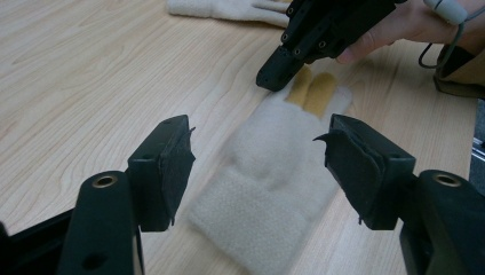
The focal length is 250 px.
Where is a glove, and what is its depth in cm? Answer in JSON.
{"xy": [257, 206], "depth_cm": 17.2}
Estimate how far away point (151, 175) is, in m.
0.074
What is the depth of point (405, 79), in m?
0.278
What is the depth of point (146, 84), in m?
0.241
